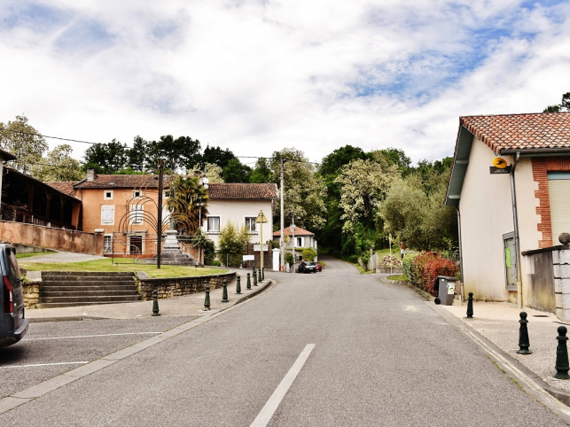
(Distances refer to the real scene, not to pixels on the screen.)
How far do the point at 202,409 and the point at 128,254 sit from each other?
3743 centimetres

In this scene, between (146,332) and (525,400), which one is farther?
(146,332)

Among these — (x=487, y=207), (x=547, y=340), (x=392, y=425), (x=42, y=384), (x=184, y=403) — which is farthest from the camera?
(x=487, y=207)

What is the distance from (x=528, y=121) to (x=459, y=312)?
752 cm

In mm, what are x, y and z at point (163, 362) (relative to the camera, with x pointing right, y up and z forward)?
(-1930, -2378, 8110)

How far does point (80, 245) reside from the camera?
107 feet

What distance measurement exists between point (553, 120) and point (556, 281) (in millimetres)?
7470

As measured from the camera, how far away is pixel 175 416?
5236mm

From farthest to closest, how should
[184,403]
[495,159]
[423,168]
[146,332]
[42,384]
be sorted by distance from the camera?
[423,168] > [495,159] > [146,332] > [42,384] > [184,403]

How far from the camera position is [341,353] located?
8.57 metres

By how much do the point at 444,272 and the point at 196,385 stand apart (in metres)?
17.2

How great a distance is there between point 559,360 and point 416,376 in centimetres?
191

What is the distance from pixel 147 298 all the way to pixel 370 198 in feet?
164

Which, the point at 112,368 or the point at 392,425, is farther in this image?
the point at 112,368

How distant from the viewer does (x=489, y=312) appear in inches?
586

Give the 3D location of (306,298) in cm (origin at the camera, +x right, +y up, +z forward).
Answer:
(80, -321, 1897)

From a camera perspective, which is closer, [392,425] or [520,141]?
[392,425]

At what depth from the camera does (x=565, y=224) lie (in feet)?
50.0

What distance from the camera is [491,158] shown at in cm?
1759

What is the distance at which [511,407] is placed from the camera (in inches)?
218

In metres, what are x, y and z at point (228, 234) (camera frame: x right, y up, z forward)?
(-5.22, -1.92, 46.85)

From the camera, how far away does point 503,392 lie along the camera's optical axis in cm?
613

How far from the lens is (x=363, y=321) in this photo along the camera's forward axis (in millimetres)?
12740
